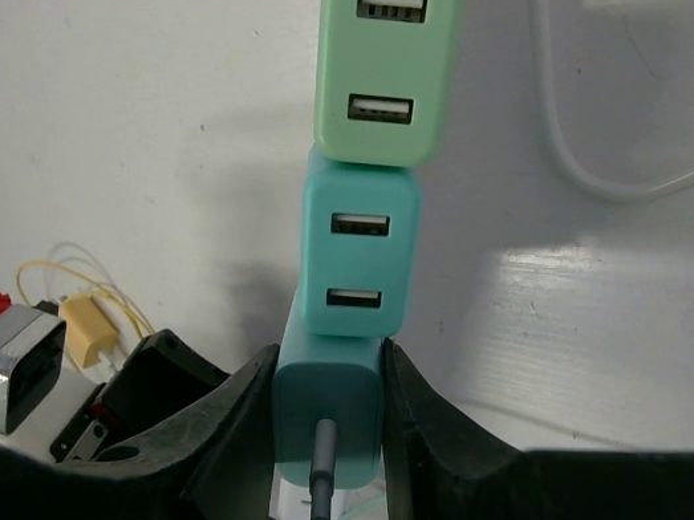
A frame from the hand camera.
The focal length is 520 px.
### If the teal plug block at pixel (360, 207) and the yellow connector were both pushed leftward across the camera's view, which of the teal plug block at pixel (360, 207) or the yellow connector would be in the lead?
the yellow connector

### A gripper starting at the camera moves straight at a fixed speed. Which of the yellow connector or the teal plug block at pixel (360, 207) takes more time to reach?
the yellow connector

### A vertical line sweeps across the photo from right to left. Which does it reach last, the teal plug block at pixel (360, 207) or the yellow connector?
the yellow connector

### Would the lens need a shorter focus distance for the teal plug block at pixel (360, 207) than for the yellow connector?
yes

